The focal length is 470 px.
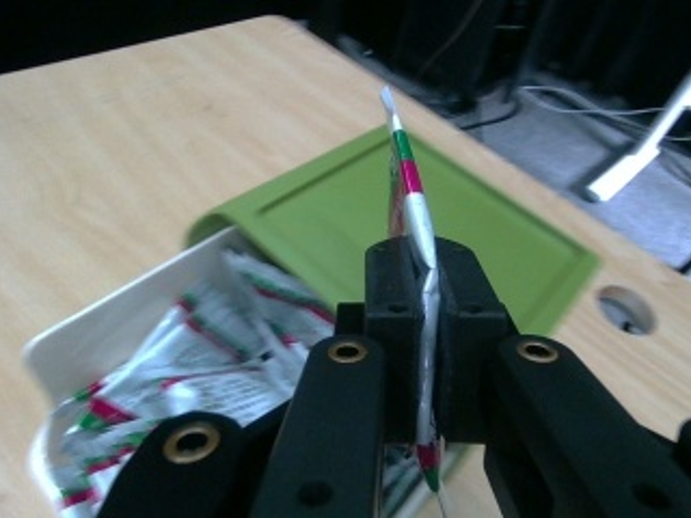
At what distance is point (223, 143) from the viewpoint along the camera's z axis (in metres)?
0.444

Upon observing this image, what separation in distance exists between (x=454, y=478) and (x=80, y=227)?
0.309m

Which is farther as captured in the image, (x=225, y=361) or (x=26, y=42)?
(x=26, y=42)

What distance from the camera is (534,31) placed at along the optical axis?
5.677ft

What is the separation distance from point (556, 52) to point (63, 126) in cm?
221.0

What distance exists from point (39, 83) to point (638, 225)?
5.393ft

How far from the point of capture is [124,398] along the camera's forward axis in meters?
0.201

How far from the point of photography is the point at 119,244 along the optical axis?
1.141 feet

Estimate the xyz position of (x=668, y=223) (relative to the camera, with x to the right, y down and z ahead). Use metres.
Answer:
(1.101, -0.121, 1.538)

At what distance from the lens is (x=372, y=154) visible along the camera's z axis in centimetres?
25.5

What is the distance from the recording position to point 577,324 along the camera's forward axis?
361mm

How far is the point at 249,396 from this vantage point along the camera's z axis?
201 millimetres

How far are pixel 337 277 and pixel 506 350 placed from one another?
125mm

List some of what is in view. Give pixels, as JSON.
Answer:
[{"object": "sachet", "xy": [407, 186]}]

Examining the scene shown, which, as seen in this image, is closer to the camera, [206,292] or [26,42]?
[206,292]

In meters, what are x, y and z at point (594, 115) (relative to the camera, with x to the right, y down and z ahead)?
(1.070, -0.616, 1.952)

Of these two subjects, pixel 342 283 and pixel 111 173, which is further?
pixel 111 173

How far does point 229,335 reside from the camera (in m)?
0.225
